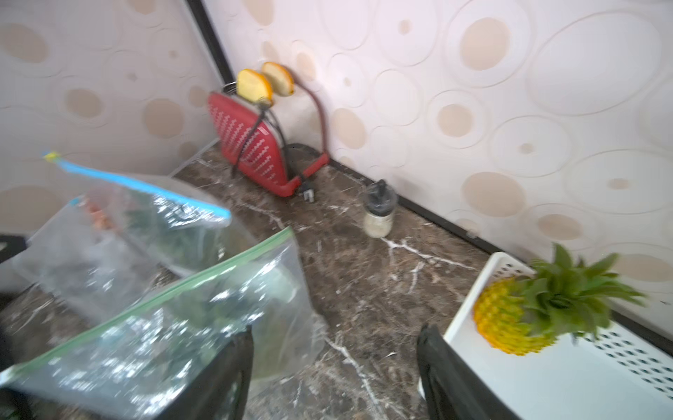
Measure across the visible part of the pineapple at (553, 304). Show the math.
Real span ≈ 18.6 cm
Opposite edges: (491, 345), (608, 270)
Span in pixels = sqrt((608 - 491)^2 + (345 - 270)^2) = 139 px
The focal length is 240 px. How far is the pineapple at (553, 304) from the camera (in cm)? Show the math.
Distance from the camera = focal length * real span / span in pixels = 240 * 18.6 / 139 = 32.1 cm
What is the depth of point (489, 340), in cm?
38.1
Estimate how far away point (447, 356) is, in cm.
7.5
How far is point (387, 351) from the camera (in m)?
0.412
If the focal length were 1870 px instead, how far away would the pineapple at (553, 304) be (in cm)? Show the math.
Distance from the camera = focal length * real span / span in pixels = 1870 * 18.6 / 139 = 250.2 cm
